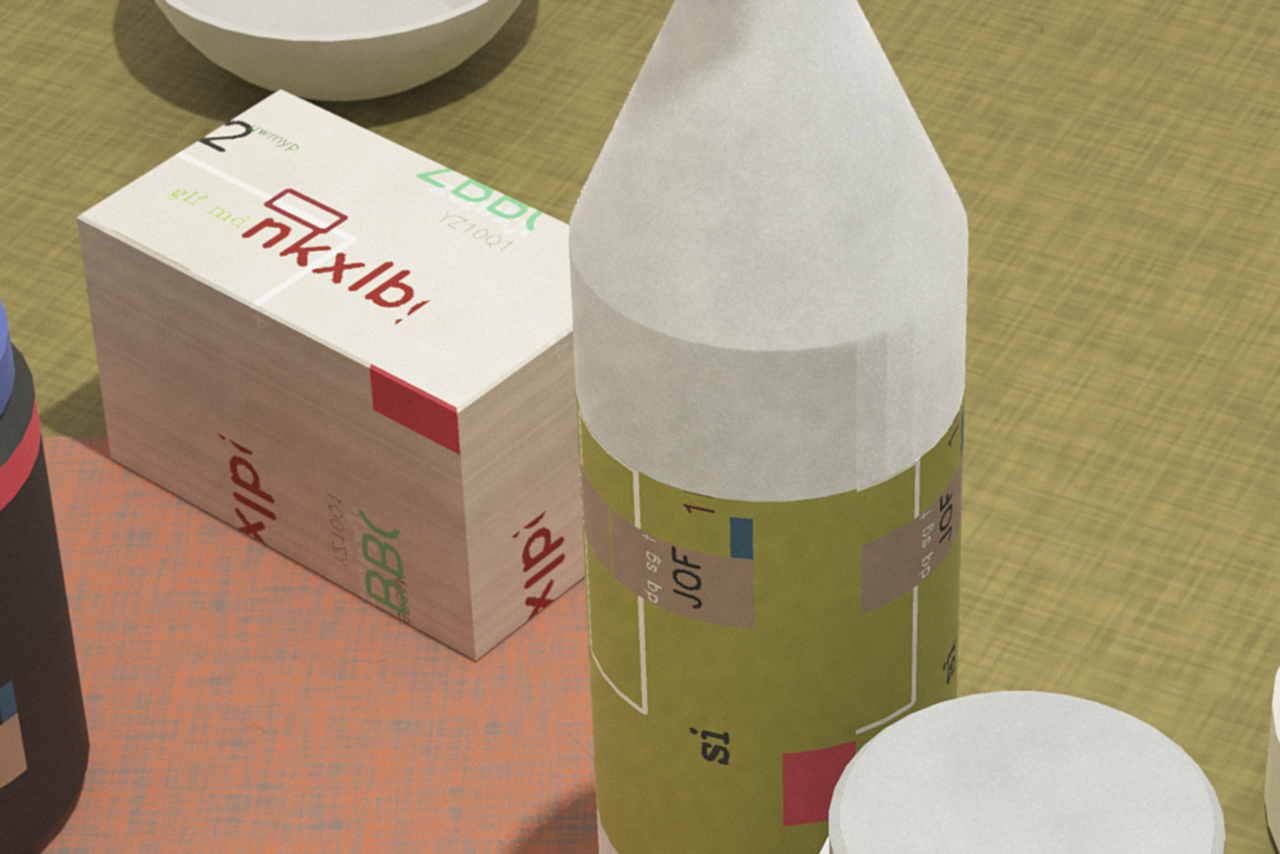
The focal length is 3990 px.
Input: Given 200 centimeters, is the box at 348,364 nearer the camera than that? Yes or no?
Output: yes
Input: If I drew a straight line from the surface at 481,830 to the surface at 4,642, how long would it be? In cm, please.
Output: approx. 11.8 centimeters
Input: How far do you reckon the box at 348,364 is from the surface at 880,682? In cm, please.
Output: approx. 18.5 centimeters
